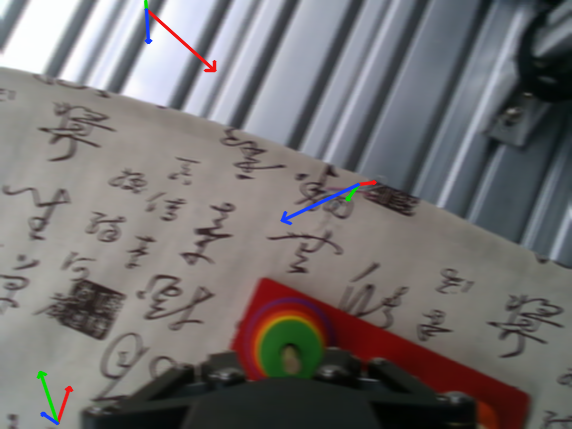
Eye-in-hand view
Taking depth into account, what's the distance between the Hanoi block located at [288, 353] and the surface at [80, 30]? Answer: Roughly 24.3 centimetres.
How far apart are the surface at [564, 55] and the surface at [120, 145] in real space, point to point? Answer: Roughly 26.1 centimetres.
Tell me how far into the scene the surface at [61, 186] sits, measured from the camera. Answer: Roughly 33.4 centimetres.
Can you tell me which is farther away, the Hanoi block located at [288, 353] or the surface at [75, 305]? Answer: The surface at [75, 305].
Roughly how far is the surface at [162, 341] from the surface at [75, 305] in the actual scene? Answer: Roughly 5.7 centimetres.
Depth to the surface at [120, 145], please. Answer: Roughly 33.6 centimetres.
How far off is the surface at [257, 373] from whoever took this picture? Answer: Roughly 30.8 centimetres.
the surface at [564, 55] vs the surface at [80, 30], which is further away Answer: The surface at [80, 30].
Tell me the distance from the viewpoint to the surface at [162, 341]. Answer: Roughly 32.8 centimetres.
